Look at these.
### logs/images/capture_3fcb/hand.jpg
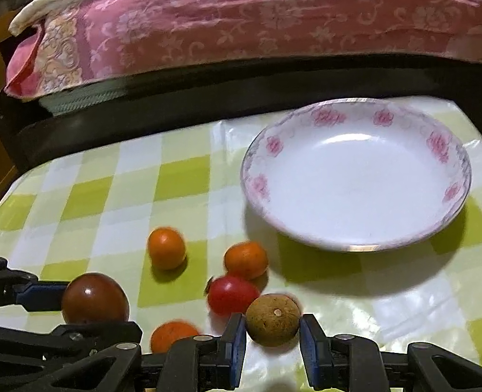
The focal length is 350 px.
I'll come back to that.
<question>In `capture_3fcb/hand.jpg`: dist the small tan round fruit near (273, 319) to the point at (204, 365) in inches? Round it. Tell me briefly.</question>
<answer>2 inches</answer>
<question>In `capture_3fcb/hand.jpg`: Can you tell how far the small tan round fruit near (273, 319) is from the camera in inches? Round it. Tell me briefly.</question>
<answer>Its depth is about 5 inches.</answer>
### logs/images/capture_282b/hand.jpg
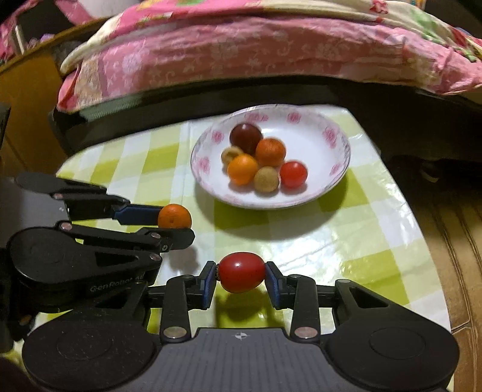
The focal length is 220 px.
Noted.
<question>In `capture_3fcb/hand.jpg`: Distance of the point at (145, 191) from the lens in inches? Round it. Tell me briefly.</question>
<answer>About 14 inches.</answer>
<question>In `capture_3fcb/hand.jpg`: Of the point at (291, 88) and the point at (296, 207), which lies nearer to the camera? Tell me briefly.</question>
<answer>Pretty sure it's the point at (296, 207).</answer>
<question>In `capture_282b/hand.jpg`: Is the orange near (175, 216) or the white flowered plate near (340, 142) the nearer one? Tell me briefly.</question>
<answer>The orange is closest.</answer>
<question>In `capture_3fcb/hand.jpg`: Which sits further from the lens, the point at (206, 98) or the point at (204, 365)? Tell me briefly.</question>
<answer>The point at (206, 98), by depth.</answer>
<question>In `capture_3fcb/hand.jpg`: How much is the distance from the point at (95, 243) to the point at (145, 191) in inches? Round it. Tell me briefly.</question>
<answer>It comes to 3 inches.</answer>
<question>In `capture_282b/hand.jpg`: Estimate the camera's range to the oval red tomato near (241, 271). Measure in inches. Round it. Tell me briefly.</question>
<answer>About 5 inches.</answer>
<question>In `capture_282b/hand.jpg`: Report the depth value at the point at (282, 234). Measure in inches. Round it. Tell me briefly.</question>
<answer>That's 8 inches.</answer>
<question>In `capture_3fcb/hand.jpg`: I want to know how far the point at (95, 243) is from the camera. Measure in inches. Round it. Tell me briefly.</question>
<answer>Roughly 12 inches from the viewpoint.</answer>
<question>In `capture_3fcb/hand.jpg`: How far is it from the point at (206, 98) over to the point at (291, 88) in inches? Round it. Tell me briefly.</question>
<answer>It comes to 4 inches.</answer>
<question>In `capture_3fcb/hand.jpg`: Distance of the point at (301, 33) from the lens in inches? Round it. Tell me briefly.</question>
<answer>I'd estimate 14 inches.</answer>
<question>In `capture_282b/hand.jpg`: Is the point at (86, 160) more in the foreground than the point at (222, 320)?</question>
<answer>No</answer>
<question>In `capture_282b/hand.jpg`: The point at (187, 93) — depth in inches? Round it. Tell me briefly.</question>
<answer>13 inches or so.</answer>
